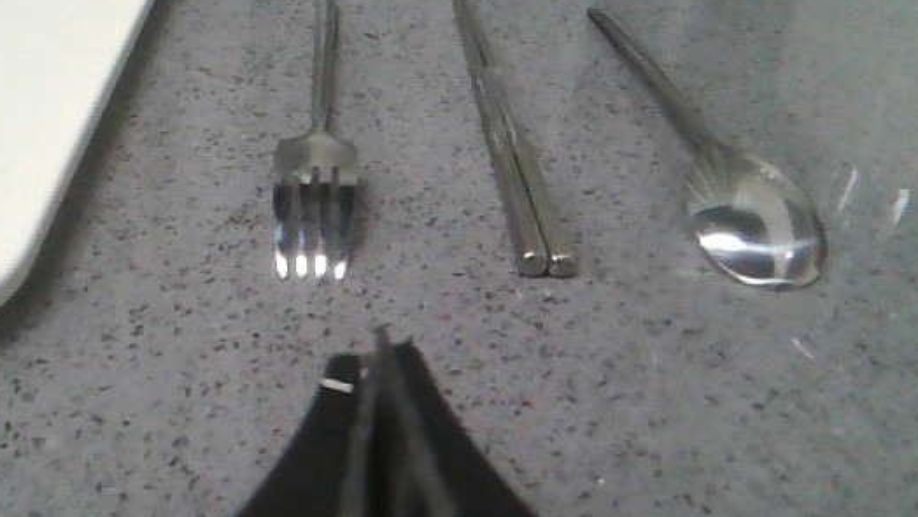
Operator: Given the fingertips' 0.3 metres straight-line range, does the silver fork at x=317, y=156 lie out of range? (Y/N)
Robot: N
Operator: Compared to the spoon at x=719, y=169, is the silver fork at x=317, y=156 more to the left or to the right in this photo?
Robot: left
